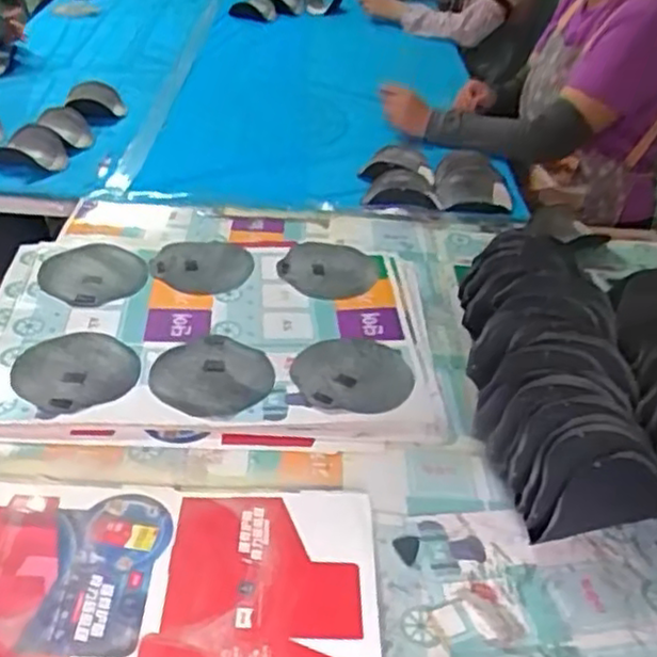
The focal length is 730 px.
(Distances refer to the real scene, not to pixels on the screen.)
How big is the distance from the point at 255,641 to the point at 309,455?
24.3 cm

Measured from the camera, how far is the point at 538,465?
748 millimetres

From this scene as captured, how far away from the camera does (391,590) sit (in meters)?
0.701

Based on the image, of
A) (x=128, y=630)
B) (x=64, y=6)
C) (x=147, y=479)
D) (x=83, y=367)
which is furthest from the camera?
(x=64, y=6)

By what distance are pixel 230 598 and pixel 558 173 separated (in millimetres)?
1360

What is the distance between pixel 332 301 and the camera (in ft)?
3.570

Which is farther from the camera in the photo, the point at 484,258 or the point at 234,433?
the point at 484,258

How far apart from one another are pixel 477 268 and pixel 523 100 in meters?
1.000

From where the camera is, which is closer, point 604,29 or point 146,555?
point 146,555

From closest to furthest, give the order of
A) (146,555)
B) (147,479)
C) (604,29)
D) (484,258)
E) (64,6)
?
(146,555), (147,479), (484,258), (604,29), (64,6)

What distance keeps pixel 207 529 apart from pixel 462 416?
14.21 inches

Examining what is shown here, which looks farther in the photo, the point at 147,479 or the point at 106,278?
the point at 106,278

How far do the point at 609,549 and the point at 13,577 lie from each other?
59.9 centimetres

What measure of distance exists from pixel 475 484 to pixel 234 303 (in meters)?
0.444

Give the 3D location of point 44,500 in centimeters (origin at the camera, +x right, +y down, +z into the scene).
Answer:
(-29.4, 17.8, 74.0)

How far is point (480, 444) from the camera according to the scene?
0.873m

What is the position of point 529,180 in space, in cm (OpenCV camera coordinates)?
(46.7, -34.3, 174.8)

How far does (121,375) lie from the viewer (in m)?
0.909

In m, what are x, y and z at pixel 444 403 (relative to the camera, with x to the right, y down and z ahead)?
(0.147, 0.097, 0.944)

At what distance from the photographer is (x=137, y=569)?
0.685 m

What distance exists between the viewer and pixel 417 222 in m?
1.344

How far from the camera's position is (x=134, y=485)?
0.770m

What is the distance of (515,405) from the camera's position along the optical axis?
0.815m
